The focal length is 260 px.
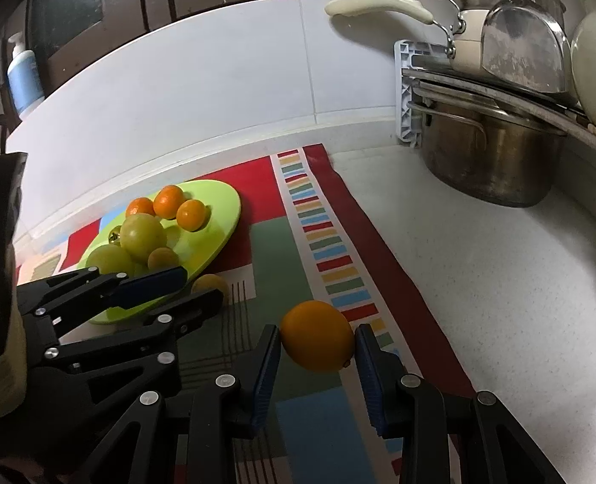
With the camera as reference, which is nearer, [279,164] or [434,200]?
[434,200]

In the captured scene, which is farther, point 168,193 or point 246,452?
point 168,193

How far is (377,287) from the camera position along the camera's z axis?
175 mm

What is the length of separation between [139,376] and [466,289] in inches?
7.89

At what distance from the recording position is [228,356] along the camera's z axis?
15.1 cm

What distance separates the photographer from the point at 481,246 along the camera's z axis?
0.188 m

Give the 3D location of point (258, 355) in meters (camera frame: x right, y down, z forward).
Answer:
(-0.015, 0.042, 0.091)

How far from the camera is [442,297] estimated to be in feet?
0.520

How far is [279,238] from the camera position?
0.233m

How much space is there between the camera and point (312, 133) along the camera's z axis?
13.55 inches

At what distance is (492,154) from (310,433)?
11.10 inches

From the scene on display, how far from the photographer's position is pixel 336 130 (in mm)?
348

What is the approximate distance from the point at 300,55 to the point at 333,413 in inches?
14.98

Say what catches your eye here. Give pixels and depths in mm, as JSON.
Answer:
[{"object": "multicoloured mat", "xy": [309, 223], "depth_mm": 242}, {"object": "steel pot", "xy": [484, 155], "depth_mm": 207}, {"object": "white countertop", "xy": [505, 274], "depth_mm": 160}]

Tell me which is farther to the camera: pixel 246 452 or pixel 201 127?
pixel 201 127

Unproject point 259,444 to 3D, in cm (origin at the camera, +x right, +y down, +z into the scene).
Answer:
(-2.3, 10.5, 10.7)

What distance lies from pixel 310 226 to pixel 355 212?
0.047m

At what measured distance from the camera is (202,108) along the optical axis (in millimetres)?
306
